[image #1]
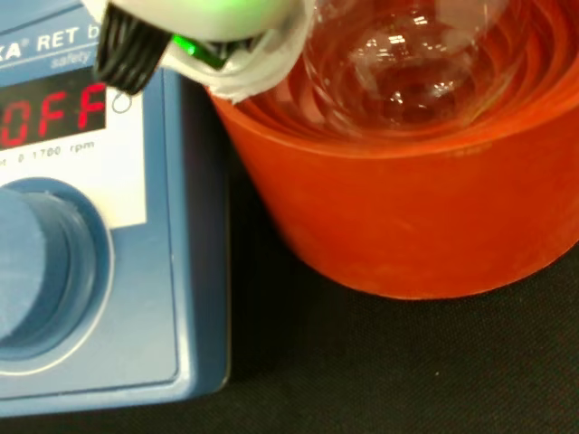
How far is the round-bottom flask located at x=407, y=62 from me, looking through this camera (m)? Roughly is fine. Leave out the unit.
0.12

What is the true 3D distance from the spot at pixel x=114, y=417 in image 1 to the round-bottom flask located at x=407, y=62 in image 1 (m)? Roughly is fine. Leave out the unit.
0.11

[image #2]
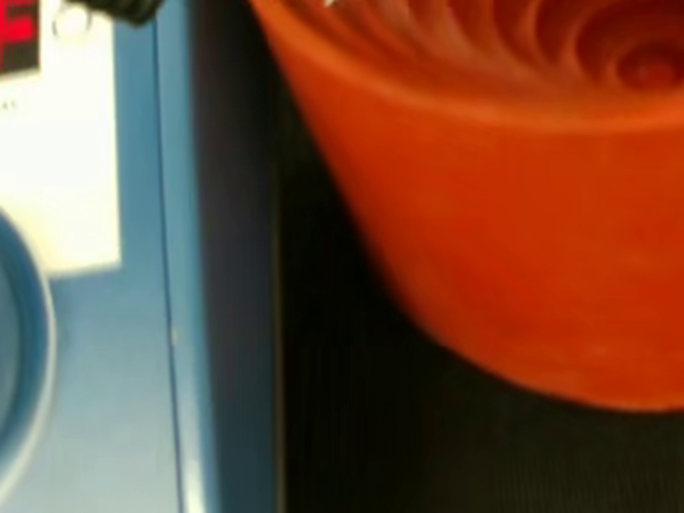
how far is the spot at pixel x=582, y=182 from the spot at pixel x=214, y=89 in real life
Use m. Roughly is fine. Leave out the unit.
0.04

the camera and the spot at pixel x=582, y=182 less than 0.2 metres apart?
Yes

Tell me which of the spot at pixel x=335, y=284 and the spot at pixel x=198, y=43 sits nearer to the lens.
spot at pixel x=198, y=43

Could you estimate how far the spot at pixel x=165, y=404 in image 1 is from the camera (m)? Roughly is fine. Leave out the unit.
0.13

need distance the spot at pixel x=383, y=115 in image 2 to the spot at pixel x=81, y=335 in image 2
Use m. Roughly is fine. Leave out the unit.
0.04

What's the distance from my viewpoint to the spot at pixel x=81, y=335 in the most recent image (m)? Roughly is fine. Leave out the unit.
0.11

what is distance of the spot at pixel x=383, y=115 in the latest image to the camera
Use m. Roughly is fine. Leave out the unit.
0.10

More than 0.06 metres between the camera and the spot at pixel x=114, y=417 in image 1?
Yes

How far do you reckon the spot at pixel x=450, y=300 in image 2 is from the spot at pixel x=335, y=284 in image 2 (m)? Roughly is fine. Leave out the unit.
0.03

